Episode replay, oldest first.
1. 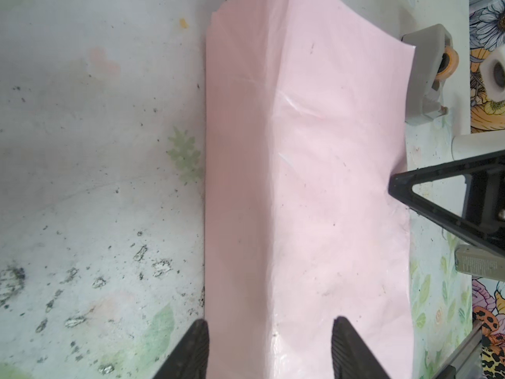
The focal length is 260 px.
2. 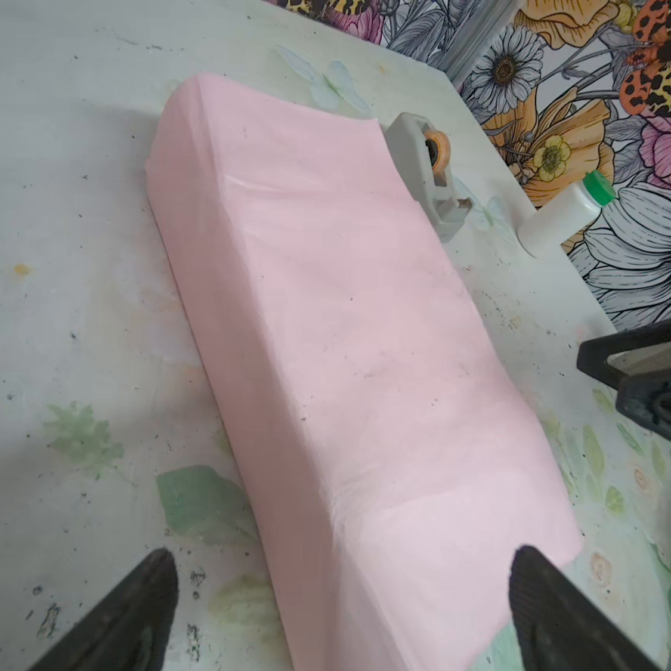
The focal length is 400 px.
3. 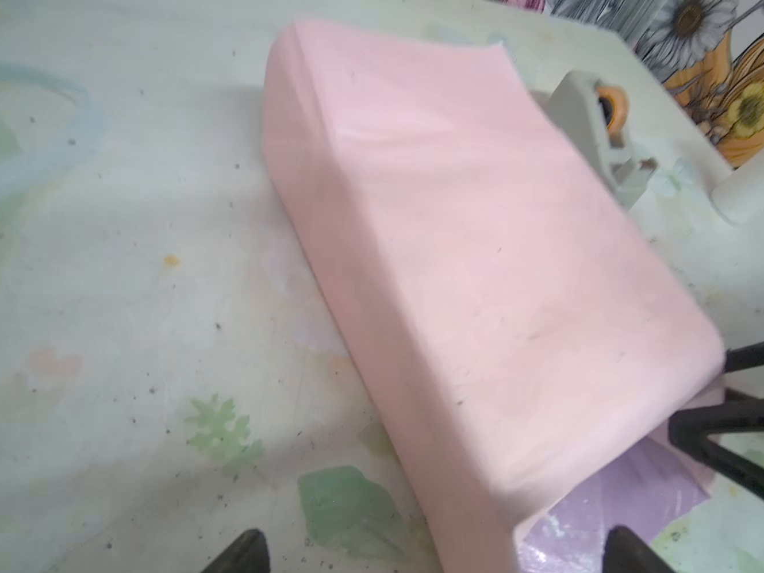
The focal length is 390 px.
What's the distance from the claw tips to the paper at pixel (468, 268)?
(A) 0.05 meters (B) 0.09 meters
B
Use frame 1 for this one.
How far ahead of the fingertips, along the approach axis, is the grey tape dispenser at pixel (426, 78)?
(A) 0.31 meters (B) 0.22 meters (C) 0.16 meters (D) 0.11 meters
A
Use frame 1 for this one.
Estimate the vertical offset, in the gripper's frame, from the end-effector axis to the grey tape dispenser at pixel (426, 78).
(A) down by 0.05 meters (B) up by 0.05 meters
B
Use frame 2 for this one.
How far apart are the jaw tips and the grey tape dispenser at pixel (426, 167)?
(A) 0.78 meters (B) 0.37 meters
B
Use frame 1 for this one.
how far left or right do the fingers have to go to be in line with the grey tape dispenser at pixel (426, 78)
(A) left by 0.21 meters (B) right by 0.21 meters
B
